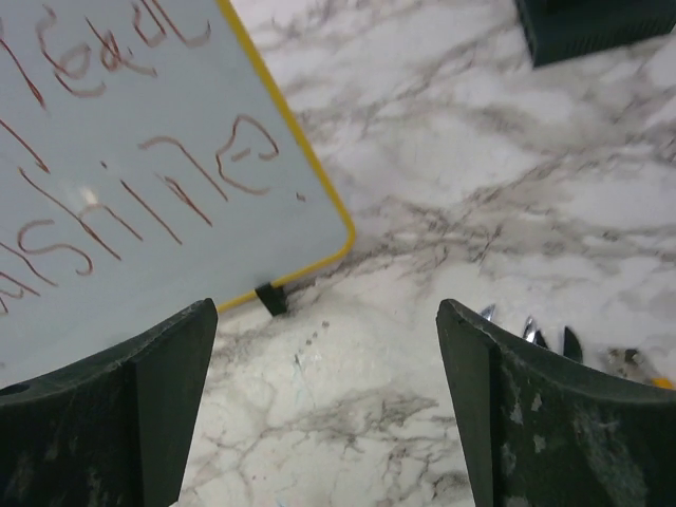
Q1. Looking at this photo, what's the depth of the point at [43, 133]?
A1. approximately 22 cm

Q2. What's the length of the vector from the point at [108, 193] to the point at [112, 345]?
A2. approximately 15 cm

Q3. The point at [112, 345] — depth?
A3. approximately 34 cm

Q4. In this picture, how far from the camera is the point at [496, 432]?
A4. approximately 9 cm

Q5. The point at [108, 193] and the point at [433, 320]: how much farther off is the second one?
A5. approximately 5 cm

Q6. Between the point at [496, 432] and the point at [426, 383], what's the distance?
A6. approximately 21 cm

